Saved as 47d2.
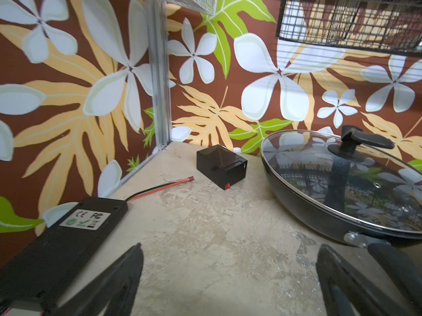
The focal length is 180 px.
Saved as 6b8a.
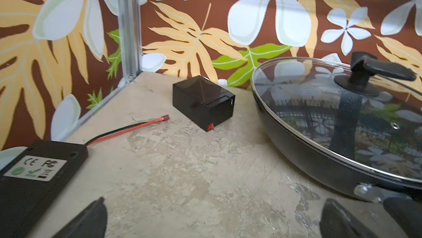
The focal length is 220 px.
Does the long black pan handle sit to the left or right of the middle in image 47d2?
right
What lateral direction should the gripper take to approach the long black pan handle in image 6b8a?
right
